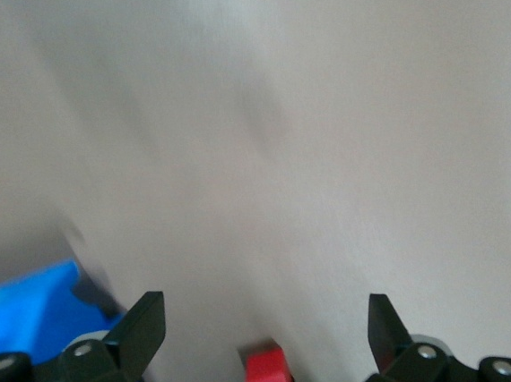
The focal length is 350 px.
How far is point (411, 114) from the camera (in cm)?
30.3
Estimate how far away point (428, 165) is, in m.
0.311
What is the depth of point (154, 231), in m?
0.311
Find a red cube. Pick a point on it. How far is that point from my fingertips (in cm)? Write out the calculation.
Where the fingertips would meet: pixel (266, 314), depth ≈ 16.4 cm
Red cube: pixel (267, 373), depth ≈ 30.8 cm
Forward = object depth − fingertip depth = 30.8 − 16.4 = 14.4 cm
Right of the fingertips ≈ -0.8 cm
Down from the fingertips ≈ 10.7 cm
Total distance = √(forward² + right² + down²) = √(14.4² + (-0.8)² + 10.7²) = 18.0 cm
